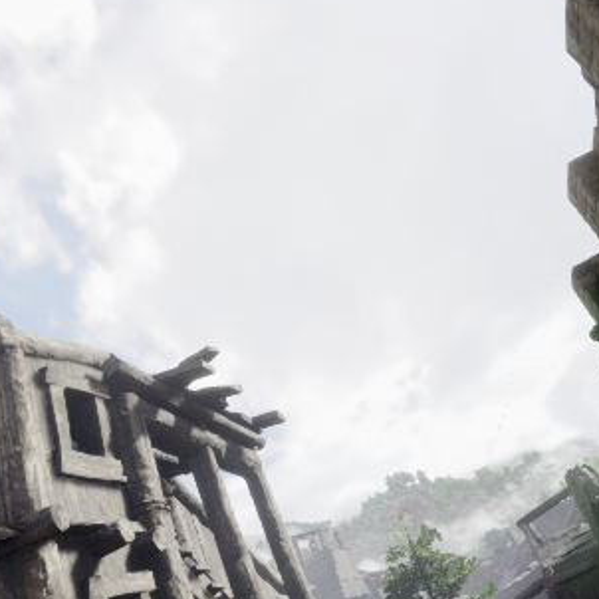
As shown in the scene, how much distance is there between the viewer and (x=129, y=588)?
7.99 meters

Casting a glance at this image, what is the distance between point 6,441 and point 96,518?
1.48 meters

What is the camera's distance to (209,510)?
11311mm

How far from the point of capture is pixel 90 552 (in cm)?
787

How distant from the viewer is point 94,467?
8750 millimetres

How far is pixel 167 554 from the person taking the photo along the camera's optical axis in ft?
29.0

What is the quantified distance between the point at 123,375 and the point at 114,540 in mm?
2888

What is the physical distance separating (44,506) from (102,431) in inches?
78.5

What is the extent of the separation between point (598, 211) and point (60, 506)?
9593mm

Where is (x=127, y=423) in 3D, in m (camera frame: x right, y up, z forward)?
(-2.46, -1.84, 9.91)

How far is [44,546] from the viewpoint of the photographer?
714 cm

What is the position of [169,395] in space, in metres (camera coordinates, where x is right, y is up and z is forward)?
(-2.12, -1.63, 11.23)

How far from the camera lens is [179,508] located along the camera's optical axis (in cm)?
1445

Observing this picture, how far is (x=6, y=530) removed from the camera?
22.7ft

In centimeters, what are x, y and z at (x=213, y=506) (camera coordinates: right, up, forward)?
(-140, -356, 1128)

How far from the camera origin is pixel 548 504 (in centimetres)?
3233
